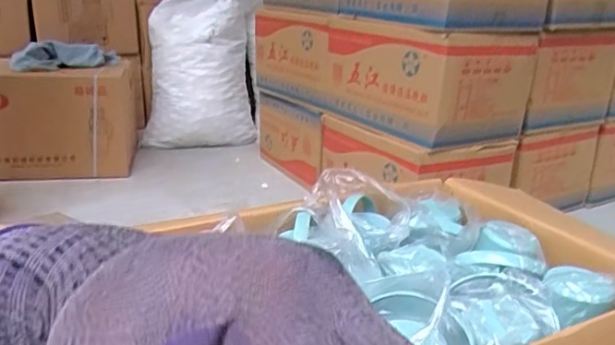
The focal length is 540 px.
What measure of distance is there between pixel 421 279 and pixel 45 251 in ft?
2.005

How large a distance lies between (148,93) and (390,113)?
156.7cm

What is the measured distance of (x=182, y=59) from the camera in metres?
2.602

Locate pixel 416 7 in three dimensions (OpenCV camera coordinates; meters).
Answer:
(0.318, -0.482, 1.588)

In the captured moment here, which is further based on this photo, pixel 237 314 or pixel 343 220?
pixel 343 220

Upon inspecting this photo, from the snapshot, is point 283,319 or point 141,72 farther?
point 141,72

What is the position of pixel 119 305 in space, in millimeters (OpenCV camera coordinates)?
(-48, 34, 140)

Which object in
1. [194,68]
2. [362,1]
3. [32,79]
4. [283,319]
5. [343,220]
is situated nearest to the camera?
[283,319]

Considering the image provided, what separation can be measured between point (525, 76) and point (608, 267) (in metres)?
0.997

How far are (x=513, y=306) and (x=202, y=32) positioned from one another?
2.161 m

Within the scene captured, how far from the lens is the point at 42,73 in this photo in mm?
2123

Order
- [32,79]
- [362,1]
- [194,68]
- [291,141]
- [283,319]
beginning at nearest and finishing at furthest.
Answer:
[283,319] → [362,1] → [32,79] → [291,141] → [194,68]

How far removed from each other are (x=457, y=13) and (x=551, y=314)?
39.52 inches

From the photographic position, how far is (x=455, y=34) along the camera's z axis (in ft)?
5.101

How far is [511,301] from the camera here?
2.542ft

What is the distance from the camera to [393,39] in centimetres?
167.7

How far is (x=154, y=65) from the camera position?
8.719 ft

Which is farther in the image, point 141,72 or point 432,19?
point 141,72

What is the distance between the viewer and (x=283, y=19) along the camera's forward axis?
2.194m

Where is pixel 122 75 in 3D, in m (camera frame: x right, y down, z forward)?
(-0.733, -0.386, 2.148)

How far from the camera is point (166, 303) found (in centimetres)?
13.8

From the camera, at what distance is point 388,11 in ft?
5.544

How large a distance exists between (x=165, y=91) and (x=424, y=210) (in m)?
1.949
